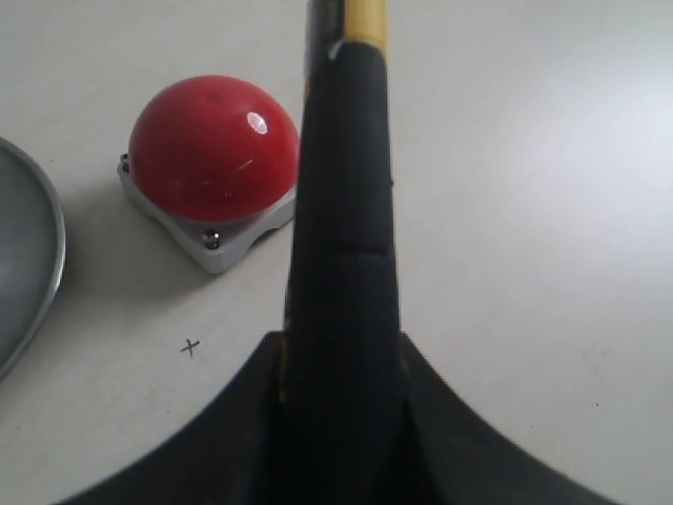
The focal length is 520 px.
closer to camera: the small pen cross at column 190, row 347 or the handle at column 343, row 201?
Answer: The handle.
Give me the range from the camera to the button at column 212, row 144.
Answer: Around 248 mm.
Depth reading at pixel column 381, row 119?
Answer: Around 100 mm.
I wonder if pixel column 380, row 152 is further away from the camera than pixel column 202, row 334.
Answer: No.
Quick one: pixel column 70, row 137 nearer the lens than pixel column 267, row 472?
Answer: No.
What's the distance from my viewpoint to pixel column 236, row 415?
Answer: Around 79 mm.
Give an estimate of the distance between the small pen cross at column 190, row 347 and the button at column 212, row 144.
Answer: Around 105 mm.
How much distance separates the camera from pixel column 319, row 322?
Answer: Around 84 mm.
